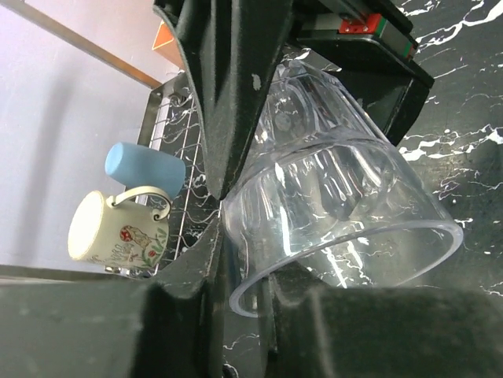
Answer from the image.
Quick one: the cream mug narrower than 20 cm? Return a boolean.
True
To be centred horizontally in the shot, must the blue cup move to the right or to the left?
Right
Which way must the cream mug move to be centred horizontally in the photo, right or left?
Right
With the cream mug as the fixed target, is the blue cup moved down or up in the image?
Down
